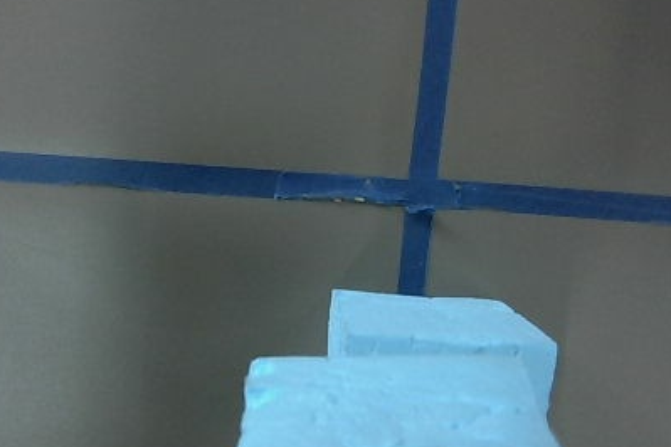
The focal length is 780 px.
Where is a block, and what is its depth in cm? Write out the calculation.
Location: (367, 321)
Edge pixels: (332, 307), (553, 364)
Size in pixels = sqrt((553 - 332)**2 + (364 - 307)**2) = 228 px
Physical size ~ 7.0 cm
Depth = focal length * physical size / size in pixels = 780 * 7.0 / 228 = 23.9 cm
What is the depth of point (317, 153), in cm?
26.6
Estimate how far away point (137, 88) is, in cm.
26.0
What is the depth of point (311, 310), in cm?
27.2
